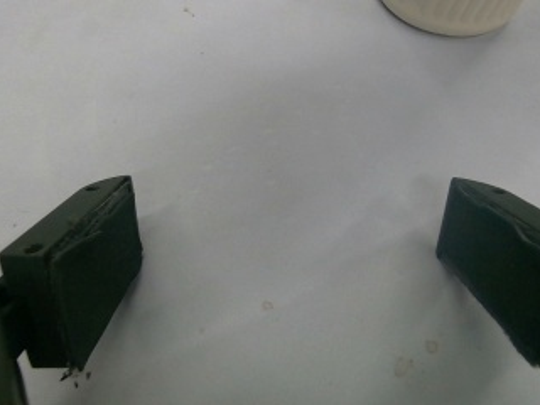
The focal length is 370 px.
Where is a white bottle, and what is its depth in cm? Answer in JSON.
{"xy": [449, 17], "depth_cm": 13.5}
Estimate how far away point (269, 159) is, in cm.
11.4
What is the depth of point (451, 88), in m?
0.127
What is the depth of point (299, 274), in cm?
10.0
